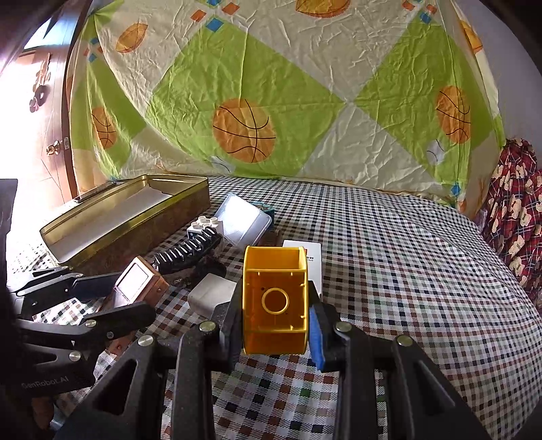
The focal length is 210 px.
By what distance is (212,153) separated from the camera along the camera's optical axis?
483 mm

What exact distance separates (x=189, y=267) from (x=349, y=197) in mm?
357

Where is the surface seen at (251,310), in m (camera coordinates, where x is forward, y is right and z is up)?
(0.097, -0.011, -0.038)

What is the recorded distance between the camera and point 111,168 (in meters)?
0.53

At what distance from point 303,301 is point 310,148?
0.42 meters

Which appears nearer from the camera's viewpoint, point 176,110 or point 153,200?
point 153,200

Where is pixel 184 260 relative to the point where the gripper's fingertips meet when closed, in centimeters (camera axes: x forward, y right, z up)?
(4.0, -7.8, 1.2)

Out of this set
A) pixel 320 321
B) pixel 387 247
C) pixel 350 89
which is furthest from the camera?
pixel 350 89

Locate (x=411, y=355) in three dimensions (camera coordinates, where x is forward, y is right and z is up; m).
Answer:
(0.055, 0.051, -0.046)

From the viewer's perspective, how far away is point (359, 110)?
0.38 meters

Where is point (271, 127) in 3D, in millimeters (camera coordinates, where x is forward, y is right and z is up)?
(429, -6, 239)

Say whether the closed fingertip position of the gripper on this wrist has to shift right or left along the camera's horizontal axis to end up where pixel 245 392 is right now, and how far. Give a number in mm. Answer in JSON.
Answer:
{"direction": "left", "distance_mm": 19}

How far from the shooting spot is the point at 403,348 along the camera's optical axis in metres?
0.06

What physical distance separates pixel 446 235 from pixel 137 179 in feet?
2.13

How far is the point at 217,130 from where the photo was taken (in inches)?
17.49

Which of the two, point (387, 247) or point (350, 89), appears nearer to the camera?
point (387, 247)

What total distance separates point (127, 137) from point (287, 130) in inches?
19.58

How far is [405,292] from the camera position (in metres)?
0.19

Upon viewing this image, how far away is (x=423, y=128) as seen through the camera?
358 millimetres

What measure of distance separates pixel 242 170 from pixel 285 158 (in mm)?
117

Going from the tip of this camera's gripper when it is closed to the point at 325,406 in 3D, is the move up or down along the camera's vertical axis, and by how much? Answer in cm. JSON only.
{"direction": "down", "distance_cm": 7.4}

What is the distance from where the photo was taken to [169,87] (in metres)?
0.39

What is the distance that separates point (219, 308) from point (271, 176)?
45.0 cm

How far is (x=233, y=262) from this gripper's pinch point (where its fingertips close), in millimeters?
111

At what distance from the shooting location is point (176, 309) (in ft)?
0.54

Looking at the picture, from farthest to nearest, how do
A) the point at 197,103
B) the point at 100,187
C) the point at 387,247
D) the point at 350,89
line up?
the point at 100,187, the point at 197,103, the point at 350,89, the point at 387,247

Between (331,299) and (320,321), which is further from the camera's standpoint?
(331,299)
